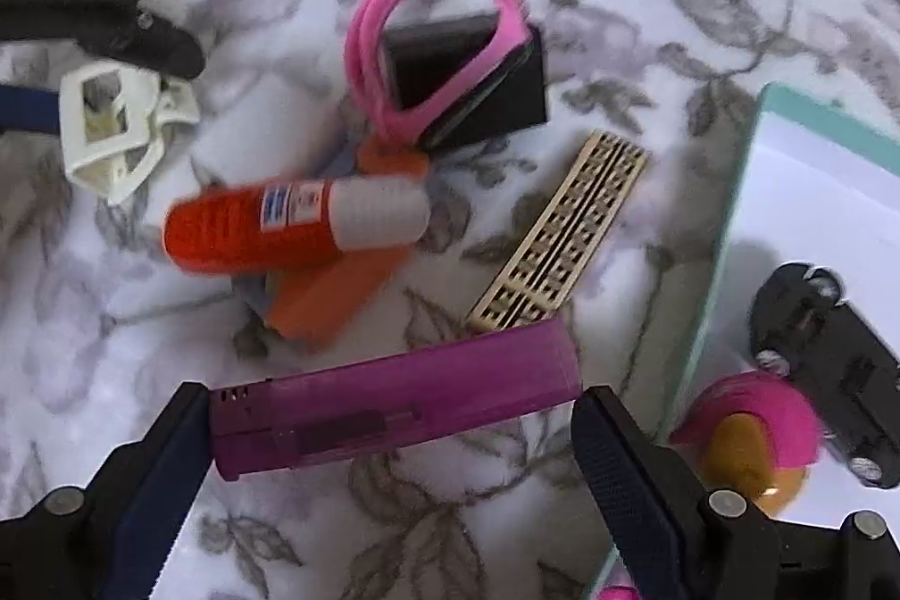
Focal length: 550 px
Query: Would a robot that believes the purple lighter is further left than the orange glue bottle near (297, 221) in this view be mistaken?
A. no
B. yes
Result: B
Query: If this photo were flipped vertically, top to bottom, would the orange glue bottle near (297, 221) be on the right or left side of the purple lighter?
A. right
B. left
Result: B
